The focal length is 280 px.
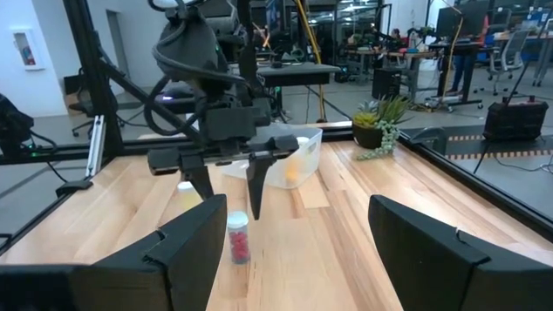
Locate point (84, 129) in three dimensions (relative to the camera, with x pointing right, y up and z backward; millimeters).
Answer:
(-2463, 336, -3579)

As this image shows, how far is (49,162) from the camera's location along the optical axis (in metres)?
0.722

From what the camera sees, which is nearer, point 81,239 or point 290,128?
point 81,239

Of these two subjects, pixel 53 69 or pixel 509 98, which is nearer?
pixel 509 98

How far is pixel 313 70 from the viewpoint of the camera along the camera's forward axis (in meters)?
1.149

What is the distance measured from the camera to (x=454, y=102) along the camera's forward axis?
3.861 metres

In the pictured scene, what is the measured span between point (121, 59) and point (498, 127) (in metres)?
5.425

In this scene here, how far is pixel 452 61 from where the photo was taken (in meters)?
3.729

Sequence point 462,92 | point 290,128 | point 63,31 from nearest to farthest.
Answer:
1. point 290,128
2. point 462,92
3. point 63,31

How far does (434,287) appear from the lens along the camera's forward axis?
0.231 ft

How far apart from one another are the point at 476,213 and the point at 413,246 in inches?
17.37

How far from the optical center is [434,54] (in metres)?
3.708

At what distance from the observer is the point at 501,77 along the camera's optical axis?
183.09 inches

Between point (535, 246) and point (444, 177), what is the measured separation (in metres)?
0.198

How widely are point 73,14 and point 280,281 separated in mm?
677

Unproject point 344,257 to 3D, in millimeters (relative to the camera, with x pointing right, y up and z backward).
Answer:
(85, -128, -354)

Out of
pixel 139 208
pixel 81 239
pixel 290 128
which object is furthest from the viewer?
pixel 290 128

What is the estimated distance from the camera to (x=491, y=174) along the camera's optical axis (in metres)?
2.227

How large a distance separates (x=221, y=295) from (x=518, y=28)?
5.778 metres

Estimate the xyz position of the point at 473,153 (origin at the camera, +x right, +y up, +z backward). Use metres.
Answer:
(1.817, 0.017, -2.609)

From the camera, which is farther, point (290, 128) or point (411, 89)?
point (411, 89)

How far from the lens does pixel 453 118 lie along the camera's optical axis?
11.909ft

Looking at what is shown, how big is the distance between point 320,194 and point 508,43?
5.292 metres
